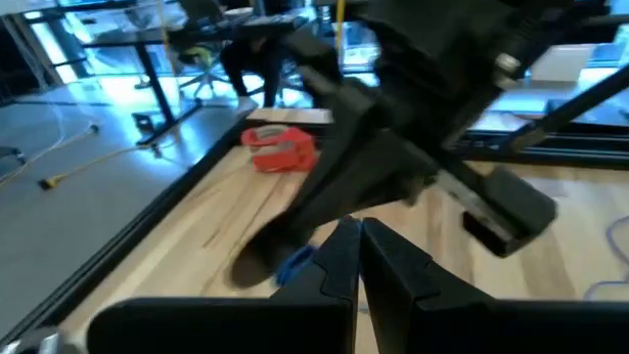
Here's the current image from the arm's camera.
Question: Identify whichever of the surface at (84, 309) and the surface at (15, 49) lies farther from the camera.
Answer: The surface at (15, 49).

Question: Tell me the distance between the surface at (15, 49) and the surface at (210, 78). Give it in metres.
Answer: 2.2 m.

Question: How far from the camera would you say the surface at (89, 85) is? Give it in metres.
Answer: 4.2 m.

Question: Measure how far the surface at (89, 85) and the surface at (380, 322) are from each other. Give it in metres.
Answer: 5.2 m.

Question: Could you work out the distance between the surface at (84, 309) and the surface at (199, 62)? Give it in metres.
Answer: 3.3 m.

